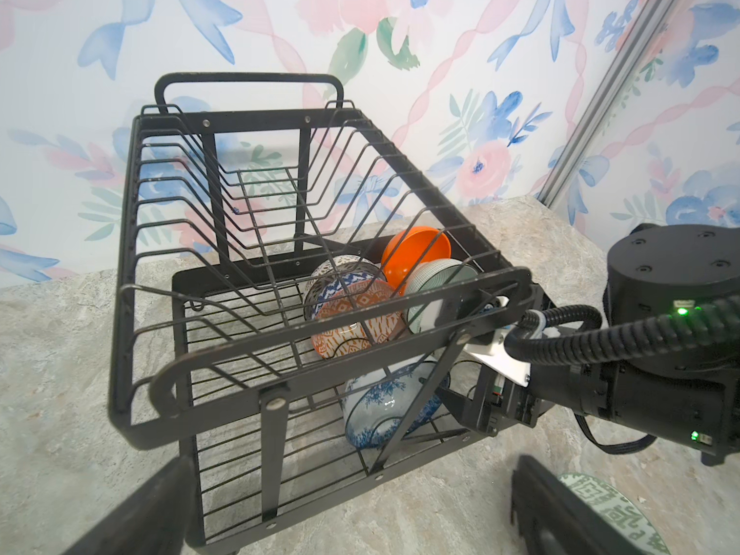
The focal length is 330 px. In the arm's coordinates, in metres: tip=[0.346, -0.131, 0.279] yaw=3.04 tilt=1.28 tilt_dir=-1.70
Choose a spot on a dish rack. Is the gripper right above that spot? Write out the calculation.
Dish rack: pixel (225, 236)
Where the gripper would land: below the image
Gap right in the image ~ -0.132 m
Gap up in the image ~ 0.289 m
Image right, in the arm's axes = (cos(yaw), sin(yaw)) = (cos(3.04), sin(3.04)) = (-0.995, 0.101)
Image up, in the arm's axes = (-sin(yaw), cos(yaw)) = (-0.101, -0.995)
Move = gap right * image right + gap up * image up = -0.132 * (-0.995, 0.101) + 0.289 * (-0.101, -0.995) = (0.102, -0.301) m
New position = tip + move = (0.346, -0.131) + (0.102, -0.301) = (0.448, -0.432) m
Distance to move = sqrt(0.102**2 + (-0.301)**2) = 0.318 m
Lined up (within 0.02 m)? 0.318 >= 0.02, so no
